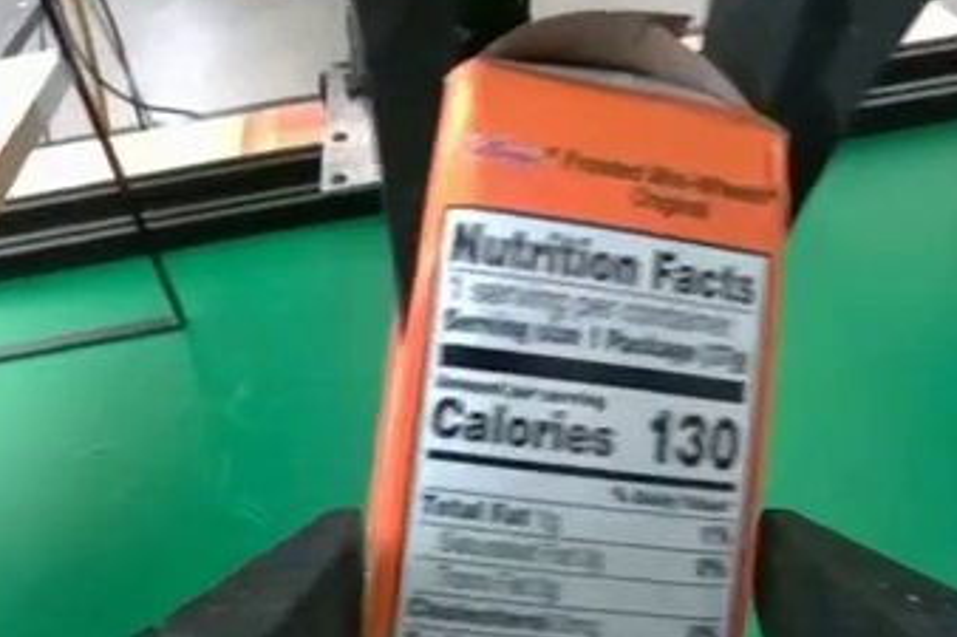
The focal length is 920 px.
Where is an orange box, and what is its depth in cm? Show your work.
Position in the image: (579, 363)
Opposite edges: (380, 440), (760, 477)
Apparent size = √((760 - 380)² + (477 - 440)²) = 382 px
True size ≈ 3.9 cm
Depth = focal length · true size / apparent size = 920 · 3.9 / 382 = 9.4 cm
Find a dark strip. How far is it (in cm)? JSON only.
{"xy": [485, 360], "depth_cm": 9.0}
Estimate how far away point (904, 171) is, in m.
0.495
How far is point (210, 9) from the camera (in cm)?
320.1
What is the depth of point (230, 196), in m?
0.549
